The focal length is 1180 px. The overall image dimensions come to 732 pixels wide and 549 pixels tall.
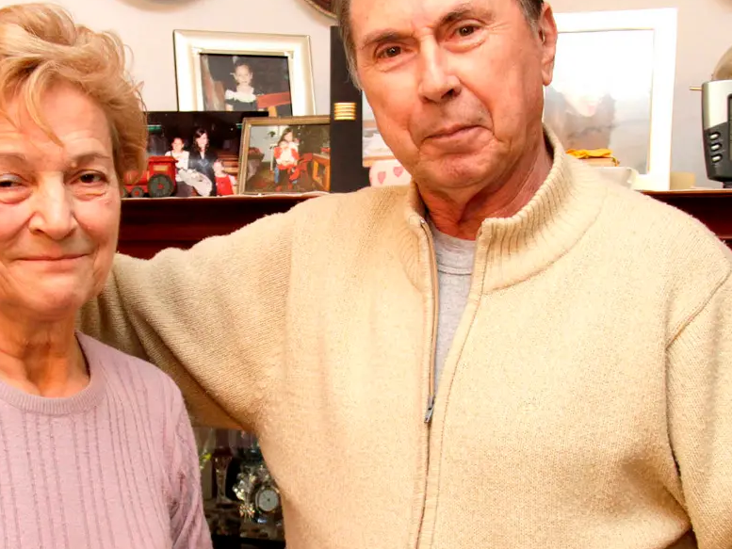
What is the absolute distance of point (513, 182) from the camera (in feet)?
5.22

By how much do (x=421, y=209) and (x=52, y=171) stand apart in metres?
0.54

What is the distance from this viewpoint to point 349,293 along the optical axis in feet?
5.36

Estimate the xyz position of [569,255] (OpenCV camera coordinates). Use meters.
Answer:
(0.25, -0.02, 1.51)

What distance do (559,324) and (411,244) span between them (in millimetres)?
250

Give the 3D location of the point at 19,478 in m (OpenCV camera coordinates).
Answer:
(-0.41, 0.24, 1.34)

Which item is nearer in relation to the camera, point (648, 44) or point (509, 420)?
point (509, 420)

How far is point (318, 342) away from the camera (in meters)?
1.62

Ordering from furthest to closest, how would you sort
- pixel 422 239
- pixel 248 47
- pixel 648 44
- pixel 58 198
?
pixel 248 47
pixel 648 44
pixel 422 239
pixel 58 198

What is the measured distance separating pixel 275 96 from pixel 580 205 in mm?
1507

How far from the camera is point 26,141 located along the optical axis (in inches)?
52.7

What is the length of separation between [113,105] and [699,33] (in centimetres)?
180

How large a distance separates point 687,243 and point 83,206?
74 centimetres

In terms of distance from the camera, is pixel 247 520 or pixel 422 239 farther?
pixel 247 520

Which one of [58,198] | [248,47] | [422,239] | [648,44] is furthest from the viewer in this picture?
[248,47]

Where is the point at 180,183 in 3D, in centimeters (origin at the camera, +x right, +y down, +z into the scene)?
(-40, -20, 252)

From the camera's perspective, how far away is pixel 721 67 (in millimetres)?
2419

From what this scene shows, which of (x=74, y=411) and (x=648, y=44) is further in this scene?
(x=648, y=44)

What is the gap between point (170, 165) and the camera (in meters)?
2.49

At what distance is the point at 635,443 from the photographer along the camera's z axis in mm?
1403

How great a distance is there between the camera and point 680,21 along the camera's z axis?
2.88 m

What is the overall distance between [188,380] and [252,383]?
0.12 m

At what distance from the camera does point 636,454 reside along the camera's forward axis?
55.4 inches
